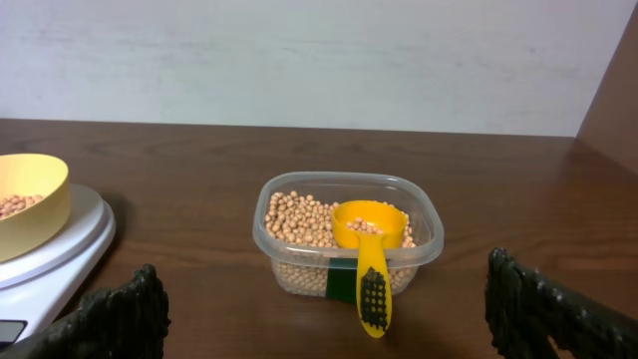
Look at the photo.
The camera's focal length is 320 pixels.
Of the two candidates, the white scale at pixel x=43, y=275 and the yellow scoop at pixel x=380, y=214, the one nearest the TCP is the yellow scoop.
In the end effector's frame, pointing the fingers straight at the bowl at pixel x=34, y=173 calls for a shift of 0.277 meters left and 0.055 meters down.
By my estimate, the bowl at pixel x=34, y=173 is 0.314 meters from the camera.
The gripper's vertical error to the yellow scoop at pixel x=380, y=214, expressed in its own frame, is 0.091 meters down.
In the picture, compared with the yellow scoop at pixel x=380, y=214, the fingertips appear lower.
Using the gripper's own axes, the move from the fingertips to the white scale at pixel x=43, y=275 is 0.229 meters left, 0.114 meters down and 0.136 meters forward.
